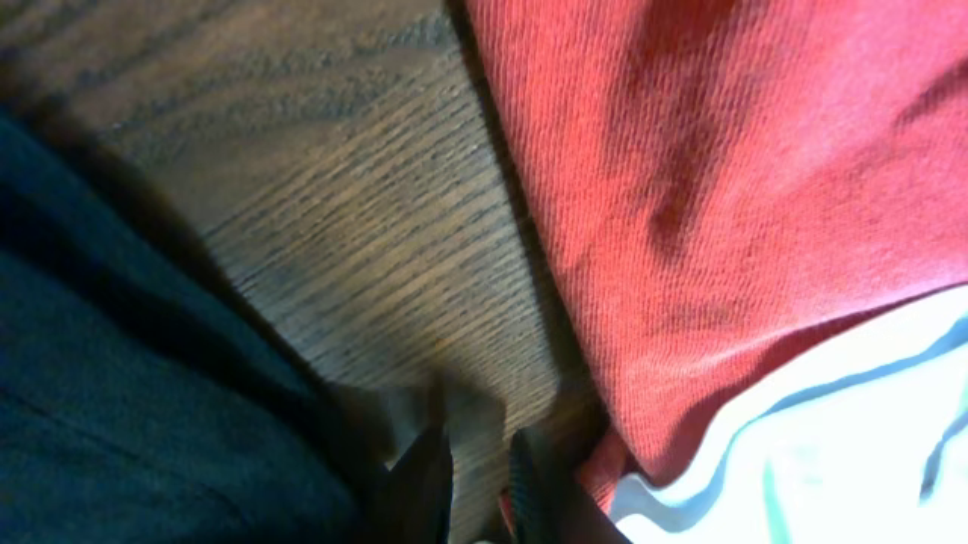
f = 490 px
(1) With a reach of 3 centimeters from the fingertips, would the gripper be able to touch the cloth at pixel (x=832, y=460) without moving the arm?
Solution: No.
(2) To line up with the red garment at pixel (x=737, y=130), should the gripper sidestep left or right?
Solution: right
(3) The red garment at pixel (x=737, y=130) doesn't move. Which direction in the frame, up or down, does the cloth at pixel (x=832, y=460) have to travel to reach it?
Solution: up
(4) From the camera's point of view, does the red garment at pixel (x=737, y=130) need to move closer or farther to get to the cloth at pixel (x=832, y=460)?
Solution: farther
